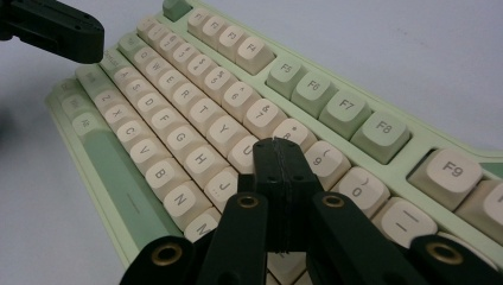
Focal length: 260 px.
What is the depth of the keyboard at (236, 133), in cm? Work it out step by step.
Real size ≈ 22.0 cm
Edge pixels: (60, 131), (449, 136)
Apparent size = √((449 - 60)² + (136 - 131)²) = 389 px
Distance = focal length · real size / apparent size = 260 · 22.0 / 389 = 14.7 cm
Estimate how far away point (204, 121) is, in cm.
13.9
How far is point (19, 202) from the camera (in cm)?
17.2
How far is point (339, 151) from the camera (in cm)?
10.9
